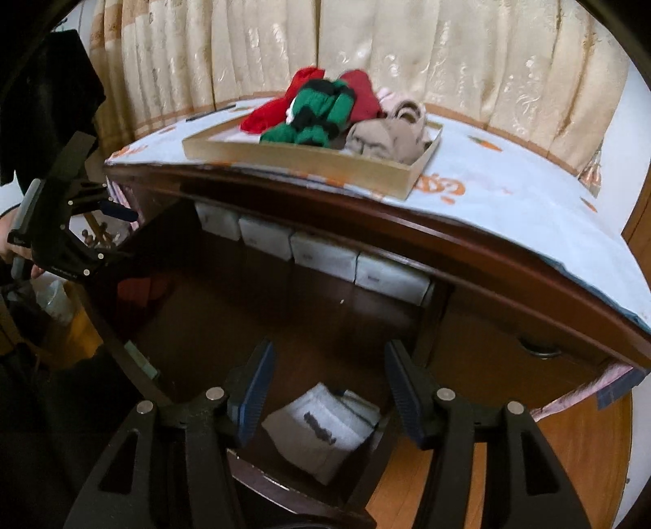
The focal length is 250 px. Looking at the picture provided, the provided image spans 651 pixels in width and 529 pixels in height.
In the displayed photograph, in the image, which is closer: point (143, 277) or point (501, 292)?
point (501, 292)

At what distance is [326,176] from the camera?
0.675ft

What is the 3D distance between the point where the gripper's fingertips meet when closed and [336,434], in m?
0.118

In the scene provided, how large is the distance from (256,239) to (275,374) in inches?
8.10

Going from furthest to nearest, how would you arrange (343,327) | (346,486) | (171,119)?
(171,119) → (343,327) → (346,486)

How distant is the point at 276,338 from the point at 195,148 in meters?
0.266

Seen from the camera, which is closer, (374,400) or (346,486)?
(346,486)

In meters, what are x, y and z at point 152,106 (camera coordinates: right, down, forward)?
(-0.900, -0.888, 0.797)

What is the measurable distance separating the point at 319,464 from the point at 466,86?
31.35 inches

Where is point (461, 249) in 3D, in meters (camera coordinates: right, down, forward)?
(0.101, -0.024, 0.172)

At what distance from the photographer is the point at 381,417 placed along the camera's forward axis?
207mm

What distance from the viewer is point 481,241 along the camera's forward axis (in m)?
0.166

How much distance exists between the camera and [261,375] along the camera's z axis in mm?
87

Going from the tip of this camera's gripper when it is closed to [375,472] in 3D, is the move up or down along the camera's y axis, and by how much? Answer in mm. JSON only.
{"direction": "down", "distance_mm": 89}

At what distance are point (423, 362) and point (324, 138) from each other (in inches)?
8.24

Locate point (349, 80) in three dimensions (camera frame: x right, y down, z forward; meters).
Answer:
(0.027, -0.268, 0.255)

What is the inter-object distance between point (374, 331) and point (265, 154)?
23.0cm

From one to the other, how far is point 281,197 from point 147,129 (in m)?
1.404

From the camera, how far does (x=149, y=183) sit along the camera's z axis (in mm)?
337

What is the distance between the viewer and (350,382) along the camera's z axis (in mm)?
251

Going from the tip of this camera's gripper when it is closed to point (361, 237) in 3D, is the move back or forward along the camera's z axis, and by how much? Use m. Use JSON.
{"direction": "forward", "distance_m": 0.094}

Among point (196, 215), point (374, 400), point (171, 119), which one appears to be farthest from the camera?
point (171, 119)

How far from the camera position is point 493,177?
25.1 centimetres

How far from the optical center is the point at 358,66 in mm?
513

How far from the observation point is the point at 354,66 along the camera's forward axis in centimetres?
51.5

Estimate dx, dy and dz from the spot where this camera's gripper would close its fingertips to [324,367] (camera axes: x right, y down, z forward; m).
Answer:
(-0.006, 0.058, 0.134)

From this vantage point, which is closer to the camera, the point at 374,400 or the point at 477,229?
the point at 477,229
